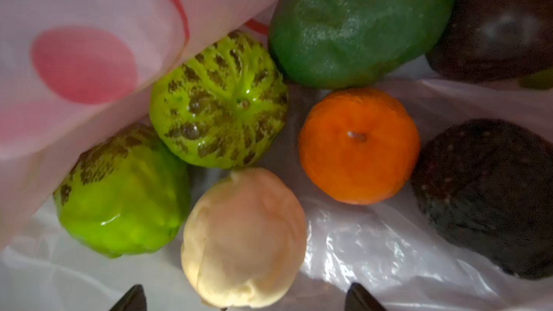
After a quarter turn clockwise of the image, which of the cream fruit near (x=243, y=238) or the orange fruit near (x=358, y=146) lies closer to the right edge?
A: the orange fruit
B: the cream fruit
A: the orange fruit
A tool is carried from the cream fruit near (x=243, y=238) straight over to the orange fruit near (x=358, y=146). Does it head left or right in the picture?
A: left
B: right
B: right
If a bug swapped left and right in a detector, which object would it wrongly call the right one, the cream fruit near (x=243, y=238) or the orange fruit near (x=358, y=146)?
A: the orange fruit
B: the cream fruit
B: the cream fruit
